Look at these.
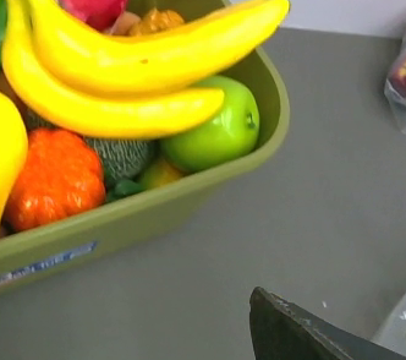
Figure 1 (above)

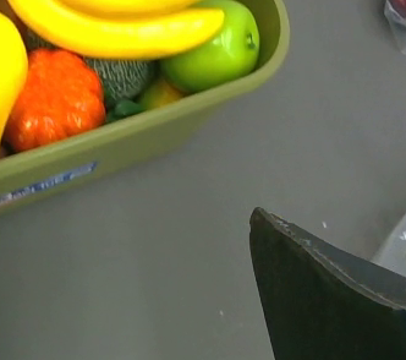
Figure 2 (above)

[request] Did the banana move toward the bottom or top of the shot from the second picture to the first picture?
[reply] bottom
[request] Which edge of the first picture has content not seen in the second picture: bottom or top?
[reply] top
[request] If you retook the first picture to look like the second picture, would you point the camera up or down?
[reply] down
